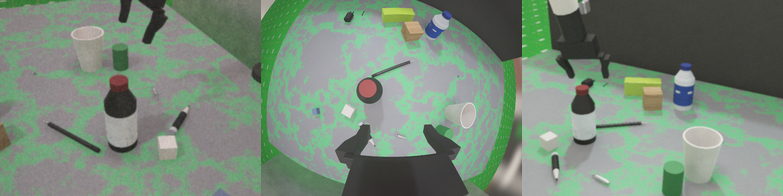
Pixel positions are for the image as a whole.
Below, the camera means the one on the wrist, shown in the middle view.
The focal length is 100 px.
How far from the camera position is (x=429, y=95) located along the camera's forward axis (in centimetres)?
33.2

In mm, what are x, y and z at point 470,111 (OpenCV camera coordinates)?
(266, 45, 274)

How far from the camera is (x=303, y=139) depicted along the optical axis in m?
0.266

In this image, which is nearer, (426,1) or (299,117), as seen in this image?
(299,117)

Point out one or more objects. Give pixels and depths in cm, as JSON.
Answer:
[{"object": "plug", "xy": [401, 136], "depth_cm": 30.8}, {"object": "cup", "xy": [456, 114], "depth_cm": 26.6}, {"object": "pen", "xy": [391, 68], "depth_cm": 30.5}, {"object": "bottle", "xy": [369, 90], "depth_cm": 16.7}, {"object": "cylinder", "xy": [444, 131], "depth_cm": 28.0}, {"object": "cube", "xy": [349, 110], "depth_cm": 26.8}]

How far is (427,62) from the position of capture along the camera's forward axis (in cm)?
33.2

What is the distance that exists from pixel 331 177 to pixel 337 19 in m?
0.632

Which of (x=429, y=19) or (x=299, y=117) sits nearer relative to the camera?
(x=299, y=117)

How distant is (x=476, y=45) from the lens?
382mm

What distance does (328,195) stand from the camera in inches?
10.22

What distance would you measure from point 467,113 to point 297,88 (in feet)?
2.023

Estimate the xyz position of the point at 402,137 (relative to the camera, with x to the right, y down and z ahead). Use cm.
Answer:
(3.6, 12.5, 30.9)

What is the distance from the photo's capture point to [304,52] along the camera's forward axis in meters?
0.268

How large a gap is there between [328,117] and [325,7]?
491 millimetres

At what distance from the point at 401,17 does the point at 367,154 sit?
49.5 centimetres

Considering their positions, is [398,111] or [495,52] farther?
[495,52]

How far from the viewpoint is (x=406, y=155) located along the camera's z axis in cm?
32.0

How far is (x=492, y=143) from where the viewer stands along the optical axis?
1.347 feet
